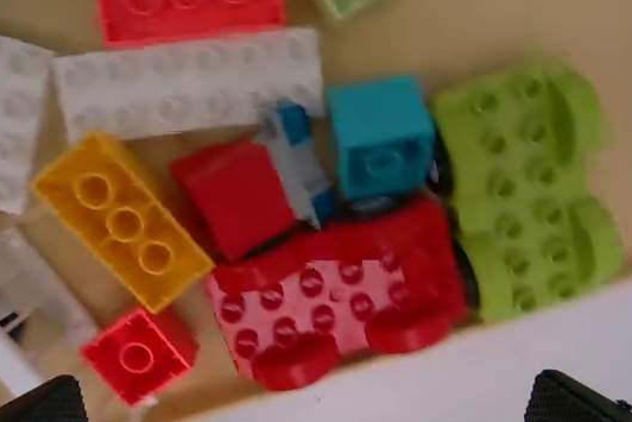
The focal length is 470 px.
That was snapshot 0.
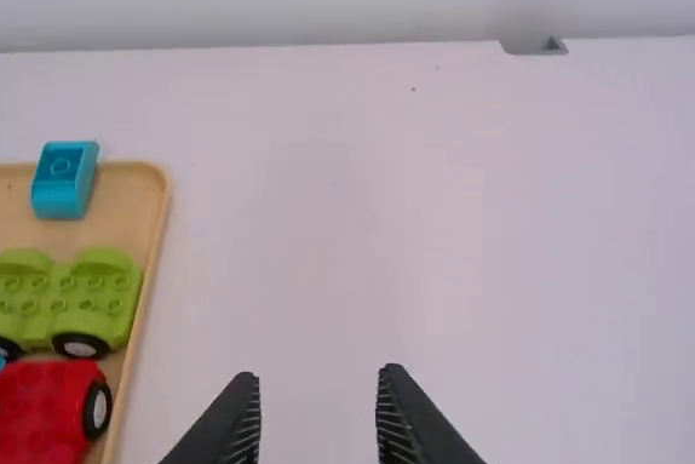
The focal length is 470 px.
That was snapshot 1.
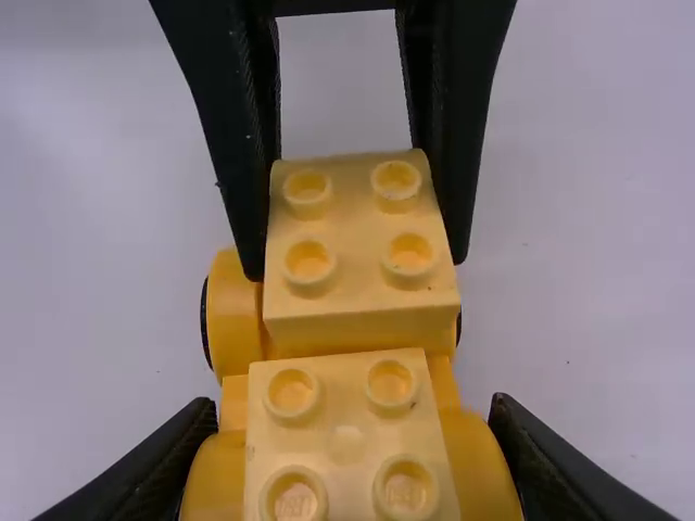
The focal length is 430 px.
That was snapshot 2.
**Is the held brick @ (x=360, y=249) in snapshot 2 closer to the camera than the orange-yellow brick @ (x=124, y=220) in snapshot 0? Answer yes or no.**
Yes.

